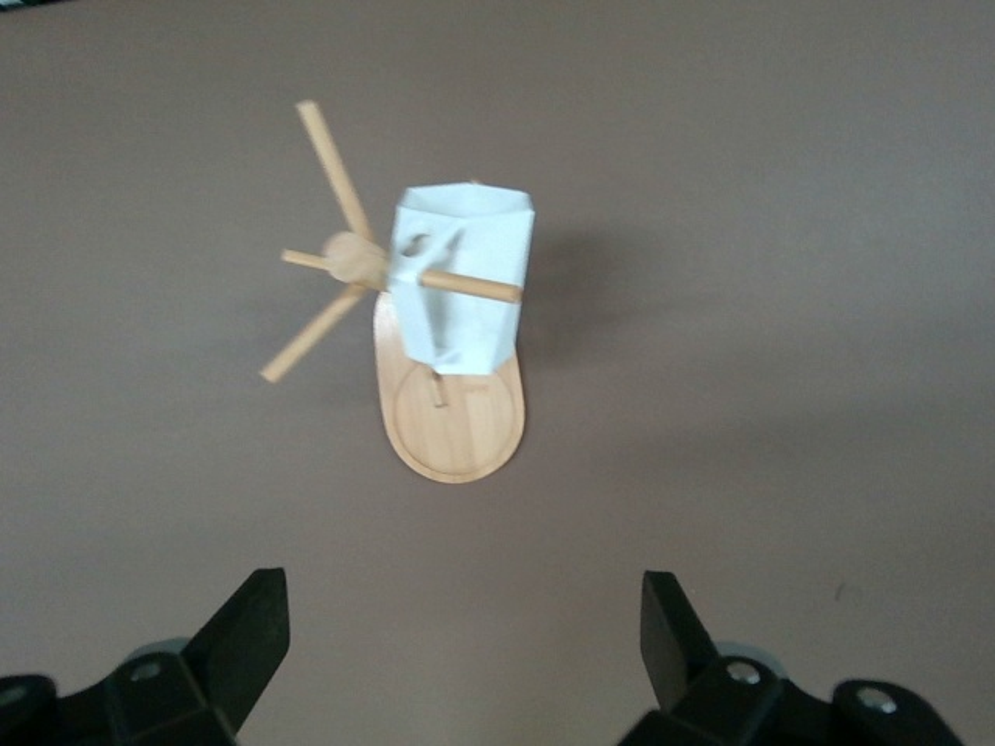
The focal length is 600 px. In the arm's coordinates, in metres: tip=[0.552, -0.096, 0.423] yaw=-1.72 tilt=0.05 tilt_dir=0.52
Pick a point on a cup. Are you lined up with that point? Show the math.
Cup: at (474, 233)
Spot straight below the gripper: (507, 424)
Error right in the image ≈ -0.008 m
Error up in the image ≈ 0.135 m
Image right, in the arm's axes = (cos(yaw), sin(yaw)) = (cos(-1.72), sin(-1.72)) = (-0.149, -0.989)
Image up, in the arm's axes = (-sin(yaw), cos(yaw)) = (0.989, -0.149)
Move = error right × image right + error up × image up = -0.008 × (-0.149, -0.989) + 0.135 × (0.989, -0.149) = (0.135, -0.012) m
Target = tip + move = (0.552, -0.096) + (0.135, -0.012) = (0.687, -0.108) m
Length of the move = √(0.135² + (-0.012)²) = 0.136 m
Lined up (within 0.02 m)? 0.136 ≥ 0.02, so no
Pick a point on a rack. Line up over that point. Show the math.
Rack: at (456, 437)
Spot straight below the gripper: (507, 424)
Error right in the image ≈ -0.051 m
Error up in the image ≈ -0.012 m
Image right, in the arm's axes = (cos(yaw), sin(yaw)) = (cos(-1.72), sin(-1.72)) = (-0.149, -0.989)
Image up, in the arm's axes = (-sin(yaw), cos(yaw)) = (0.989, -0.149)
Move = error right × image right + error up × image up = -0.051 × (-0.149, -0.989) + (-0.012) × (0.989, -0.149) = (-0.004, 0.052) m
Target = tip + move = (0.552, -0.096) + (-0.004, 0.052) = (0.548, -0.044) m
Length of the move = √((-0.004)² + 0.052²) = 0.052 m
Lined up before the move (within 0.02 m)? 0.052 ≥ 0.02, so no
